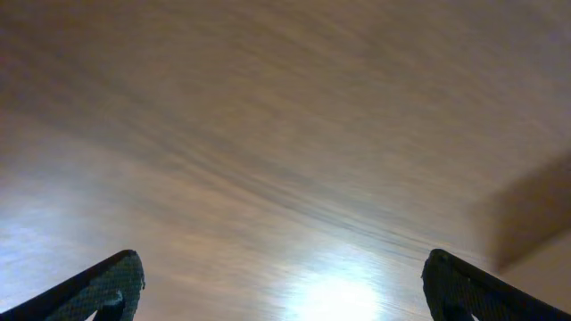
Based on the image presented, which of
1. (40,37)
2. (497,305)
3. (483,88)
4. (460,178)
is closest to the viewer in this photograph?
(497,305)

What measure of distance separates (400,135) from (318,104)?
0.088 meters

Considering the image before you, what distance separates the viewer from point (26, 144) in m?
0.226

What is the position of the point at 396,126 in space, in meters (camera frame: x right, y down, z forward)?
(0.104, -0.034, 0.275)

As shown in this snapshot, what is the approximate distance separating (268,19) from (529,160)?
0.311m

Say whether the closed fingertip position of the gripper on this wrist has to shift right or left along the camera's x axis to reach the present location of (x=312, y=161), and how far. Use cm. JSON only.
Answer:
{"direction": "right", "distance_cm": 2.5}

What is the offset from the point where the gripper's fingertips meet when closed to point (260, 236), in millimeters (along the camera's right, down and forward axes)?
(-25, 39, 186)

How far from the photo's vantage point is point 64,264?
256 millimetres

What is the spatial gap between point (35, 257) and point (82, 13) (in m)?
0.208

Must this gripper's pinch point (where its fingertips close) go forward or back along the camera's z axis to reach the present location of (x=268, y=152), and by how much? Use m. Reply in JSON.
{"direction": "forward", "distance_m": 0.166}

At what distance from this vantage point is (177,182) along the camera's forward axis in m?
0.254

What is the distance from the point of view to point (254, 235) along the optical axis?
280mm

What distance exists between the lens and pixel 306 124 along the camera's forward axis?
26.0 cm

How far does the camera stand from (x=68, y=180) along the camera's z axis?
0.238 m

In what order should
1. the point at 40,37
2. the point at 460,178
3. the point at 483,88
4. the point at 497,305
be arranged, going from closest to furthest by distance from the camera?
the point at 497,305
the point at 40,37
the point at 483,88
the point at 460,178

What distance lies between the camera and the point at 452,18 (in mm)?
257

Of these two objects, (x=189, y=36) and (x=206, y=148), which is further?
(x=206, y=148)

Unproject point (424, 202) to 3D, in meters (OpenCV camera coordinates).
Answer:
(0.145, 0.044, 0.304)

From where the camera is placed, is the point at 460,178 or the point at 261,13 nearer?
the point at 261,13

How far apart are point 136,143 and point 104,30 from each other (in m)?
0.087

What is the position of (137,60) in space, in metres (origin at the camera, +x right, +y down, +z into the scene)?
(-0.116, -0.079, 0.224)

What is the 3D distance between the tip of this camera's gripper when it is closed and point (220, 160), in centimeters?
17.4

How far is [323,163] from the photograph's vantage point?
27.3cm

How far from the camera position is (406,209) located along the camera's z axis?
0.302 meters

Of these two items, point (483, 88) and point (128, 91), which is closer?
point (128, 91)

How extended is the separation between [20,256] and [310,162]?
266mm

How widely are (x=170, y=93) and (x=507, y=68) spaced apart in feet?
1.028
